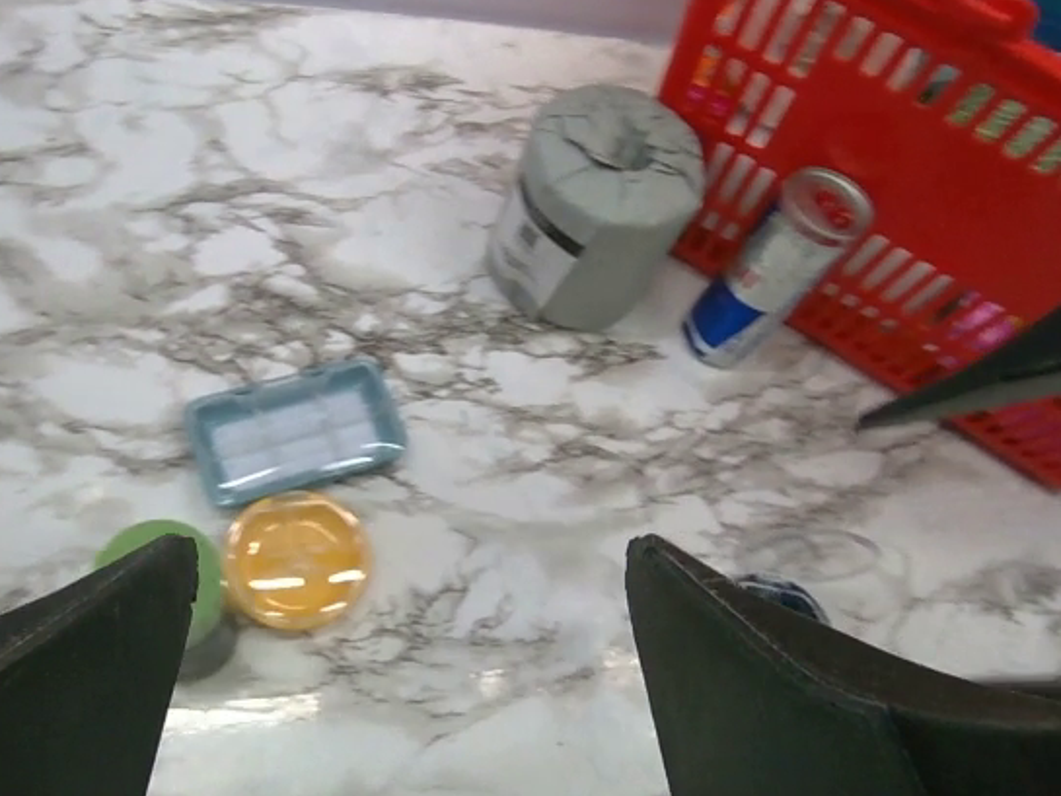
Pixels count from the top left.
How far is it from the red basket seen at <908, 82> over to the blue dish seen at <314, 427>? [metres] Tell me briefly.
About 0.354 m apart.
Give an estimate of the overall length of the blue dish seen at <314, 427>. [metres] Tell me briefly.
Approximately 0.115 m.
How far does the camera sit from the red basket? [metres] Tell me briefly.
0.371 m, roughly.
